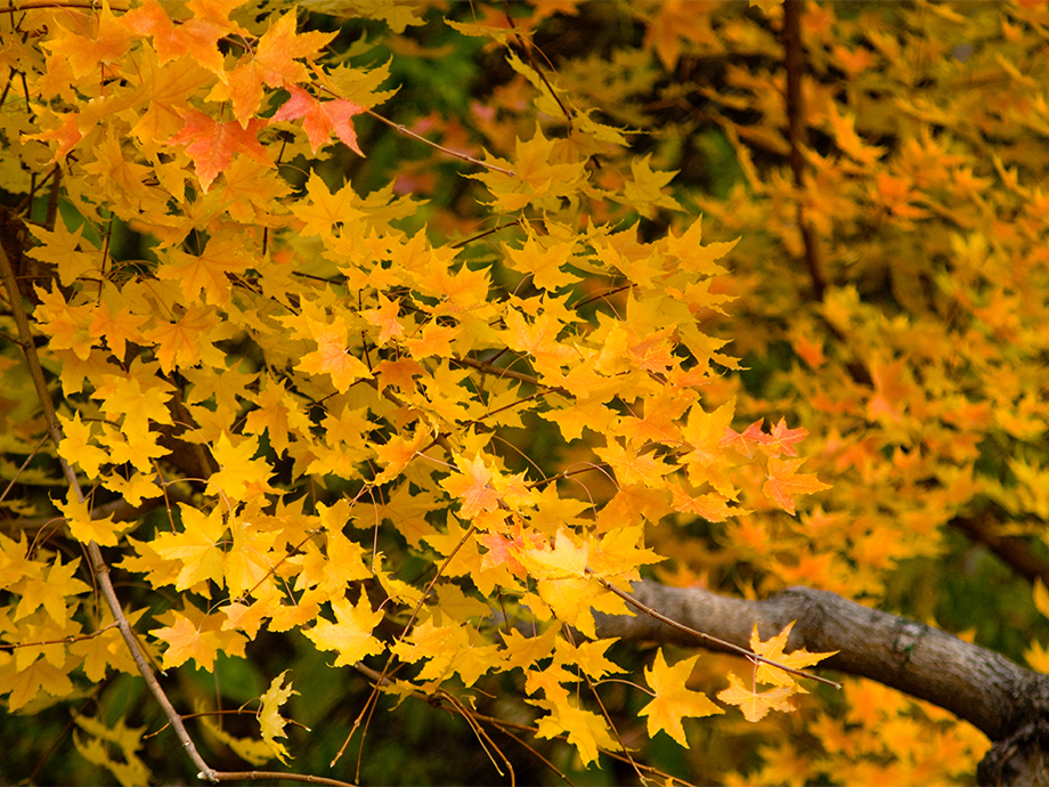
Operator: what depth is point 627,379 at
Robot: Roughly 36 inches.
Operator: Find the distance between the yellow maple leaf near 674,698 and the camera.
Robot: Close to 36 inches.
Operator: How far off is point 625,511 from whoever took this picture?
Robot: 37 inches or so.
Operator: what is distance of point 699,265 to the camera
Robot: I'd say 39 inches.
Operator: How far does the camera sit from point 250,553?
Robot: Approximately 35 inches.
